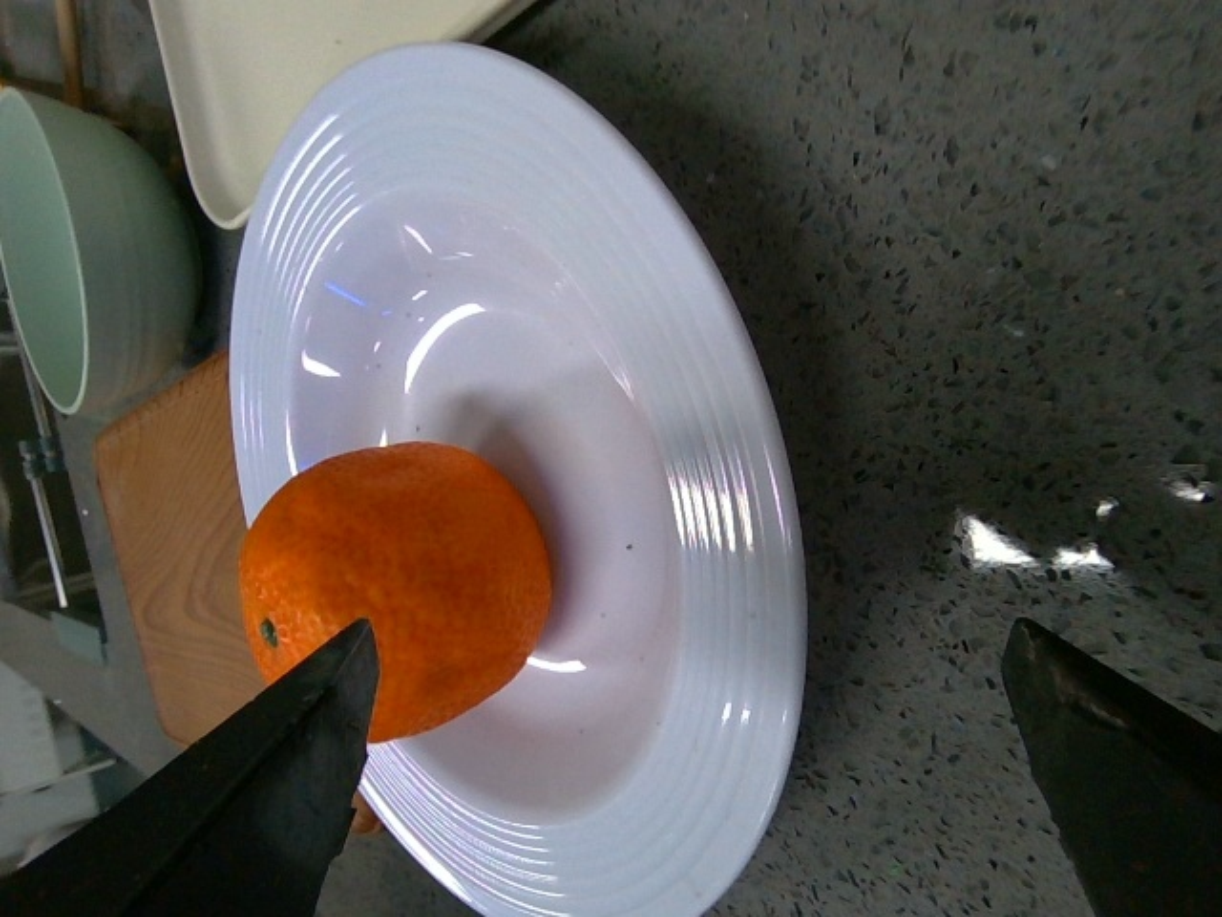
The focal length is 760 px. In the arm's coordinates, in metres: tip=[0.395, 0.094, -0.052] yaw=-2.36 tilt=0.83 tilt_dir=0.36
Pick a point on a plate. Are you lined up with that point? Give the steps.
Plate: pixel (736, 480)
Going straight down, the gripper lands at: (797, 581)
Offset right in the picture ≈ -0.013 m
Offset up in the picture ≈ 0.014 m
Picture right, in the arm's axes = (cos(yaw), sin(yaw)) = (cos(-2.36), sin(-2.36)) = (-0.710, -0.704)
Picture up, in the arm's axes = (-sin(yaw), cos(yaw)) = (0.704, -0.710)
Move = offset right · picture right + offset up · picture up = -0.013 · (-0.710, -0.704) + 0.014 · (0.704, -0.710) = (0.019, -0.001) m
Target = tip + move = (0.395, 0.094) + (0.019, -0.001) = (0.414, 0.093) m
Length of the move = √(0.019² + (-0.001)²) = 0.019 m
Lined up (within 0.02 m)? 0.019 < 0.02, so yes
